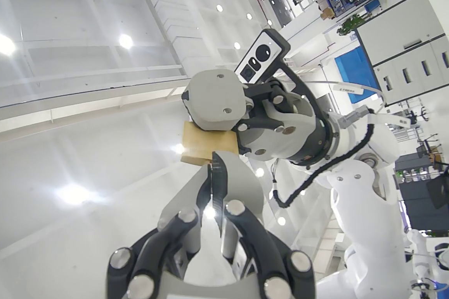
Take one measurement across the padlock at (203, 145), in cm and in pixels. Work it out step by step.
Actual size ≈ 4.4 cm
Endpoints: (182, 142), (238, 150)
Size in the image = √((238 − 182)² + (150 − 142)²) = 57 px
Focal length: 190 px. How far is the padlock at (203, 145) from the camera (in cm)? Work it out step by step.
Depth = focal length × actual size ÷ size in the image = 190 × 4.4 ÷ 57 = 14.7 cm
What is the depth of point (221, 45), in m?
4.299
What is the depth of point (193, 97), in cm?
14.3
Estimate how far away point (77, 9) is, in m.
2.467
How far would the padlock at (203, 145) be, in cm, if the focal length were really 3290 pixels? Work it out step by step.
Depth = focal length × actual size ÷ size in the image = 3290 × 4.4 ÷ 57 = 254.0 cm
